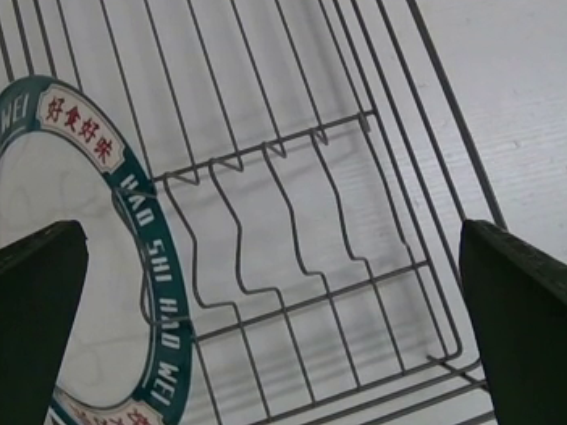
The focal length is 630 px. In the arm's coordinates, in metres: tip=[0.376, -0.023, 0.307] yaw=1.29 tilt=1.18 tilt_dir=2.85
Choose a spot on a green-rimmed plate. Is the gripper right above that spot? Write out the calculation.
Green-rimmed plate: pixel (107, 327)
Where the gripper would land: (276, 311)
Offset right in the picture: about -0.096 m
Offset up in the picture: about -0.012 m
Picture right, in the arm's axes = (cos(yaw), sin(yaw)) = (cos(1.29), sin(1.29)) = (0.277, 0.961)
Picture up, in the arm's axes = (-sin(yaw), cos(yaw)) = (-0.961, 0.277)
Move = offset right * picture right + offset up * picture up = -0.096 * (0.277, 0.961) + (-0.012) * (-0.961, 0.277) = (-0.015, -0.096) m
New position = tip + move = (0.376, -0.023) + (-0.015, -0.096) = (0.361, -0.119) m
Length of the move = sqrt((-0.015)^2 + (-0.096)^2) = 0.097 m
Lined up (within 0.02 m)? 0.097 >= 0.02, so no
